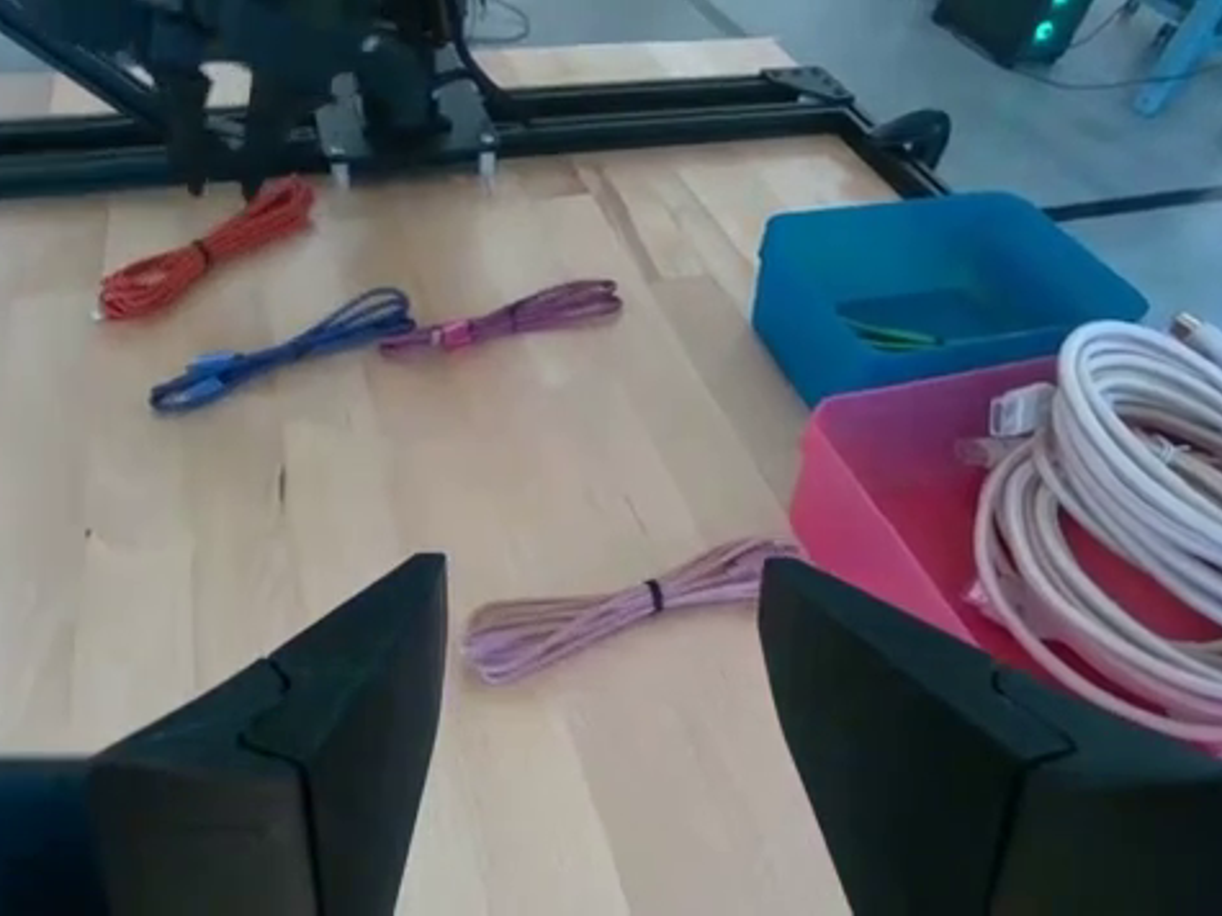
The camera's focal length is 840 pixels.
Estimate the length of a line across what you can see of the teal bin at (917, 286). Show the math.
Physical size: about 20.0 cm
Edges: (752, 320), (1084, 248)
Size in pixels = sqrt((1084 - 752)^2 + (320 - 248)^2) = 340 px
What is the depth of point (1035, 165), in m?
2.515
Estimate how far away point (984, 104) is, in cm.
277.2
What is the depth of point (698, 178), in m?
0.635
